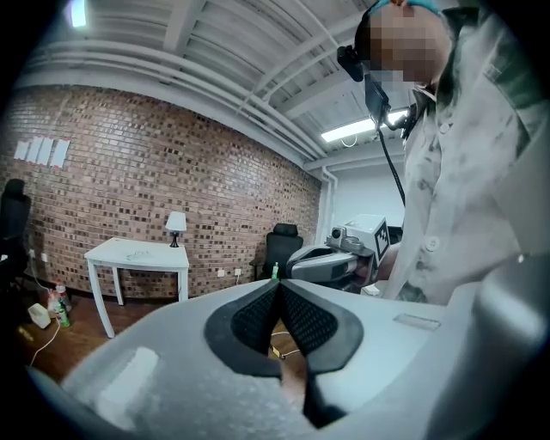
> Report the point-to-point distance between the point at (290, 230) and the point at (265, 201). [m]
roughly 0.62 m
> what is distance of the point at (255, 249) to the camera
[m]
roughly 1.92 m
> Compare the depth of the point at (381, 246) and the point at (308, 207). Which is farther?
the point at (308, 207)
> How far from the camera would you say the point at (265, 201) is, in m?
roughly 2.01 m
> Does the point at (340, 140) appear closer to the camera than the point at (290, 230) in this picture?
no
